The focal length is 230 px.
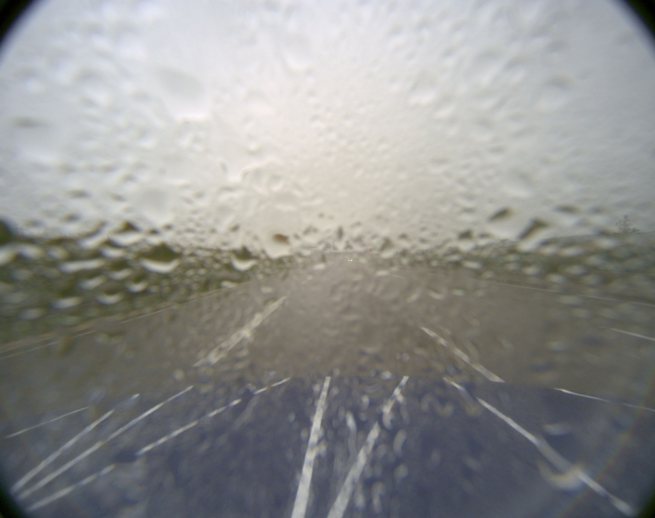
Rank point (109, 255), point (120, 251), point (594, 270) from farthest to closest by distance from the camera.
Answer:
point (120, 251) → point (109, 255) → point (594, 270)

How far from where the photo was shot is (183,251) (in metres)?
21.0

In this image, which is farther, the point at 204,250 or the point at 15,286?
the point at 204,250

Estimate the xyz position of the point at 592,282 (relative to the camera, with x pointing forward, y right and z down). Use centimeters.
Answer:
(918, 1054, 83)

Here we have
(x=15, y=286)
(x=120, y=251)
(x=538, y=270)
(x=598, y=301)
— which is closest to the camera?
(x=598, y=301)

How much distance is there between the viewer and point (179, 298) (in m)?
11.0

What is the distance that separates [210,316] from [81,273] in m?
8.45

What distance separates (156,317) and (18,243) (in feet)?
29.3

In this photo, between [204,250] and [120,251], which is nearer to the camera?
[120,251]

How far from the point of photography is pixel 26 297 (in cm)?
835

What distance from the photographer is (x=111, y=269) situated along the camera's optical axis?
1215 cm

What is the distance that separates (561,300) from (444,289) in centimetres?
393

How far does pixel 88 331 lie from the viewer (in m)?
5.97

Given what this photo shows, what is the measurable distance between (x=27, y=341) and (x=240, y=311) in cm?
473

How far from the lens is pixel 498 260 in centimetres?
1533

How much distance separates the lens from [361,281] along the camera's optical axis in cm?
1563

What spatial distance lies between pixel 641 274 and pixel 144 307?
18.0 m

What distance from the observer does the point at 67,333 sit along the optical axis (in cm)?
588

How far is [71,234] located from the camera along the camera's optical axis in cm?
1269

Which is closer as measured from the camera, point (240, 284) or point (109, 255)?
point (109, 255)

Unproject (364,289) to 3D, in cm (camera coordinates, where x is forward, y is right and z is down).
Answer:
(1182, 182, 144)

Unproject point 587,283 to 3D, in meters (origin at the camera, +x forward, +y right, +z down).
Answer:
(9.36, 10.53, 0.87)

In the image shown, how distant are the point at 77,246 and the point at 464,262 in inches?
1006
